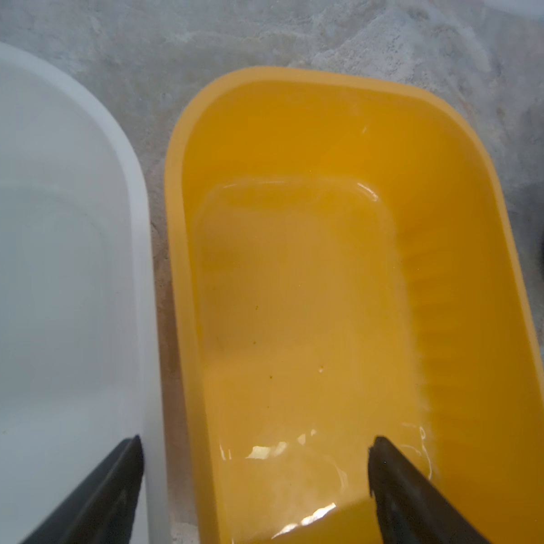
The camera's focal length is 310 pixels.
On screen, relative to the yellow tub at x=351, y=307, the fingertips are lower.
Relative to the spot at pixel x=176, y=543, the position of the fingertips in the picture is higher.
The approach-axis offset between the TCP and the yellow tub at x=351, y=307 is 9.9 cm.
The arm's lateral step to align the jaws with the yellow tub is 6.1 cm to the right.
